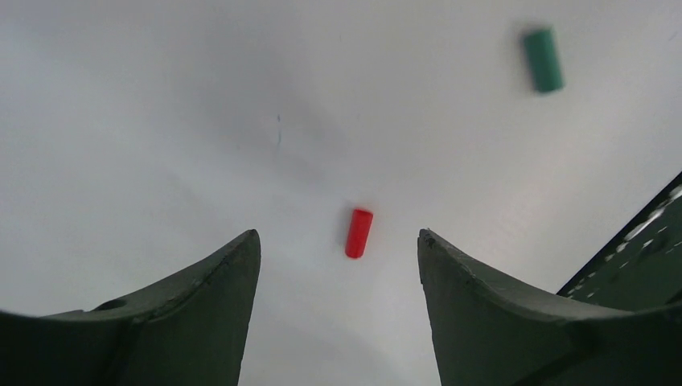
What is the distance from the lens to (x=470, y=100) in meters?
0.187

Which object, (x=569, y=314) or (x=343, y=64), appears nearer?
(x=569, y=314)

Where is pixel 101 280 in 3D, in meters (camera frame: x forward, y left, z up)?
(0.301, 0.212, -0.076)

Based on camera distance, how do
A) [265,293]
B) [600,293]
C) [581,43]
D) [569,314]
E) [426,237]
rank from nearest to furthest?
[569,314] < [426,237] < [581,43] < [600,293] < [265,293]

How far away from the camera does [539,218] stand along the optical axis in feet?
0.638

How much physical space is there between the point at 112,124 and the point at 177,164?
59 millimetres

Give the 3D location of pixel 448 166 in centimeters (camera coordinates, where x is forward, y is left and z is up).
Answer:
(20.0, -6.1, 1.6)

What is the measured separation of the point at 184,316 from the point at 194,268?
24 millimetres

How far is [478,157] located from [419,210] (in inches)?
1.81

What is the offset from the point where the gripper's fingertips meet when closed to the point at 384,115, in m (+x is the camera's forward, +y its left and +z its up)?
(0.051, -0.026, 0.064)

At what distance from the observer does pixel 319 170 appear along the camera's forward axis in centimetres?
22.1

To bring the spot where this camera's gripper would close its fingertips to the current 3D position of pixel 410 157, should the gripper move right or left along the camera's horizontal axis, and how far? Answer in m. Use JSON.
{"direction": "right", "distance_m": 0.041}

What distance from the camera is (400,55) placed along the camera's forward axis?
7.47 inches

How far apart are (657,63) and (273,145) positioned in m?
0.205

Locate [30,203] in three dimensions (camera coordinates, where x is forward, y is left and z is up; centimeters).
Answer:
(29.8, 27.2, -0.8)

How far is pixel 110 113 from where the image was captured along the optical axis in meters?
0.250

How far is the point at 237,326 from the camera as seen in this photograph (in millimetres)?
116

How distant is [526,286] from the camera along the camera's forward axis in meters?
0.085

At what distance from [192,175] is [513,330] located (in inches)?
9.12

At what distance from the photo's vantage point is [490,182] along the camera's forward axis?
0.643 ft

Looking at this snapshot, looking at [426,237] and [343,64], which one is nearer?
[426,237]

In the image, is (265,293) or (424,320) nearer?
(424,320)

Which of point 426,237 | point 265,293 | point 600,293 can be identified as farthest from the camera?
point 265,293

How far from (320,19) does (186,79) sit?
98 millimetres

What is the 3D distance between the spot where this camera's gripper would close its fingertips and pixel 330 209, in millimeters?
77

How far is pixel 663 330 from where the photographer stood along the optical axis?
0.129 ft

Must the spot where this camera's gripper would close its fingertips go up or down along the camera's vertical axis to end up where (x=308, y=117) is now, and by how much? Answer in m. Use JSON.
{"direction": "up", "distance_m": 0.065}
